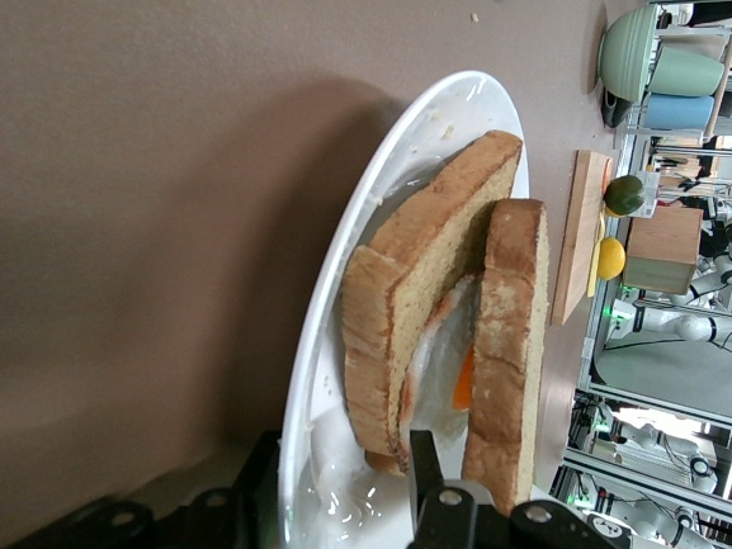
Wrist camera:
Tell me the distance from the viewpoint to point (338, 450). In centimeters, please. Just the number.
17.6
How far apart are point (533, 386) and point (8, 298) in real space, point to point (centimeters)? Just the number.
18.0
In this picture, how far from the camera is point (80, 233) (centimeters)? Just the number.
9.9
Is it the case that point (8, 298) lies farther from the camera than point (373, 133)?
no
What's the z-distance of point (533, 386) from the camera (centimeters)? Just the number.
20.2
Estimate depth: point (183, 488). In centimeters, please. Just the number.
13.5
